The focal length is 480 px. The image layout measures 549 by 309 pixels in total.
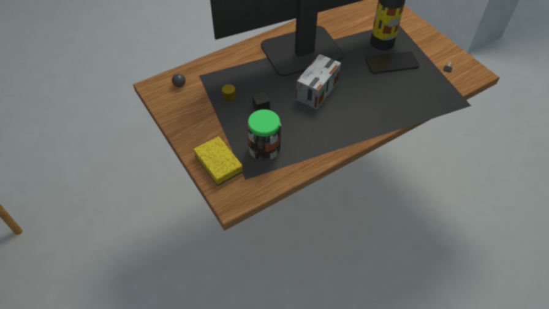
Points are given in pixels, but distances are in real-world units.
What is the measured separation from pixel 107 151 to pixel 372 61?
4.011 ft

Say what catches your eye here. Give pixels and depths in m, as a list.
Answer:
- ball [178,80]: 1.354 m
- sponge [218,160]: 1.187 m
- cap [228,92]: 1.328 m
- jar [264,135]: 1.144 m

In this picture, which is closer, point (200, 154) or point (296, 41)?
point (200, 154)

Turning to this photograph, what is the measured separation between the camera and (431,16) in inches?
100.50

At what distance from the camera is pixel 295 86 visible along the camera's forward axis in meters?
1.389

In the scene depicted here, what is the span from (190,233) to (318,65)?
0.866 metres

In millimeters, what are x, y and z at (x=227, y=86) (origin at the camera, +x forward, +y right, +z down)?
(1344, -131, -190)

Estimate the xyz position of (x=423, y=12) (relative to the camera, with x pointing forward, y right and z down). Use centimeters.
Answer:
(259.1, 80.1, -76.2)

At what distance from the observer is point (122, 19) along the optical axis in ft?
8.621

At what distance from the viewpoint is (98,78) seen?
2348 millimetres

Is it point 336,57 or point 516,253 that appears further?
point 516,253

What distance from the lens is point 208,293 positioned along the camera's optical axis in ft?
5.552

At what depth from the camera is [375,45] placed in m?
1.482

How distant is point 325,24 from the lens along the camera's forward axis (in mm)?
1562

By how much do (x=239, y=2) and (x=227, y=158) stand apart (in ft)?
1.344

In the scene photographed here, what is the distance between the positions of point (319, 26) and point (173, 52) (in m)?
1.143

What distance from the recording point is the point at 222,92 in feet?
4.372

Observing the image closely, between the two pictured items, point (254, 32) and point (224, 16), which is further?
point (254, 32)
